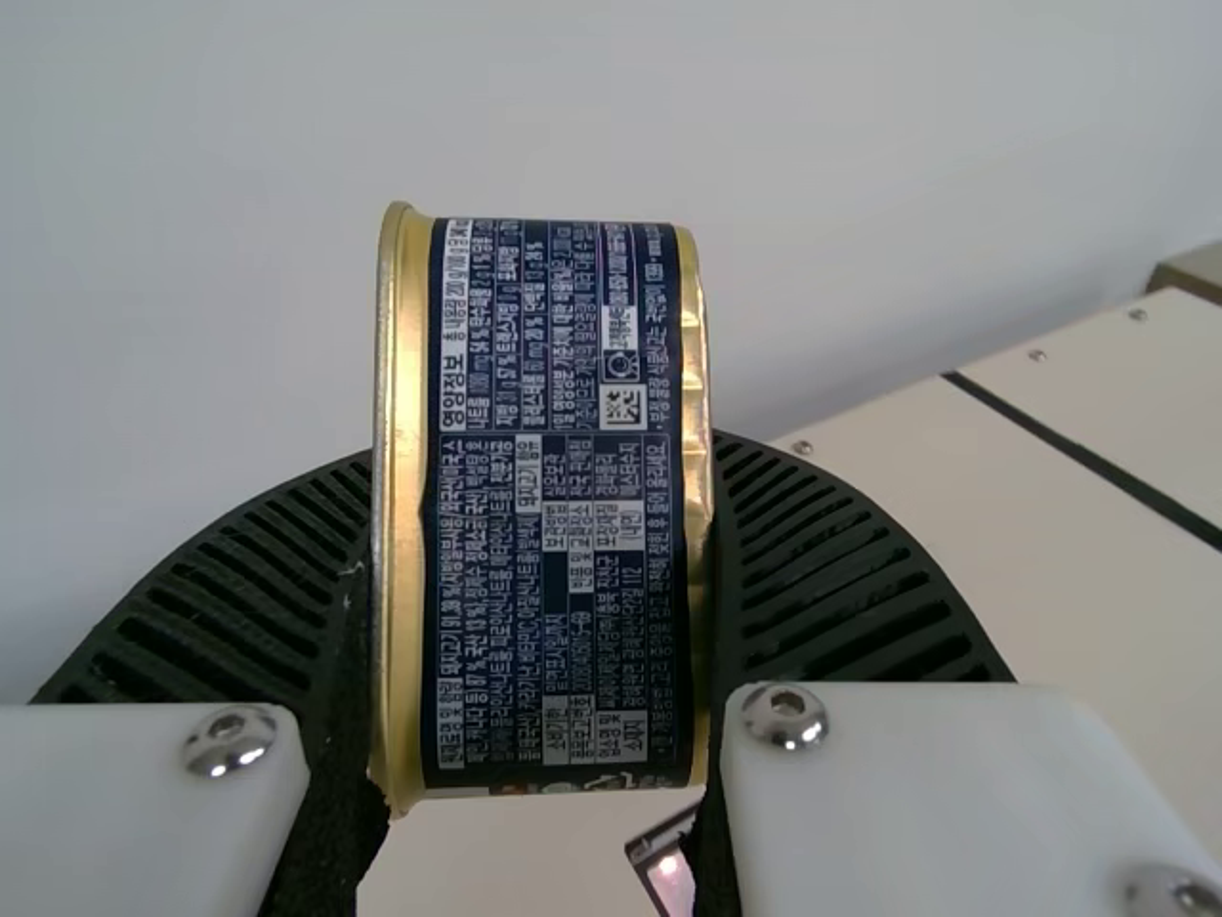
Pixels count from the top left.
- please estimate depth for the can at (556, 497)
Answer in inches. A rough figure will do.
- It's 4 in away.
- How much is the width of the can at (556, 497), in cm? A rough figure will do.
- About 5 cm.
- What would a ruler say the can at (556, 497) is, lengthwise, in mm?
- I'd guess 80 mm.
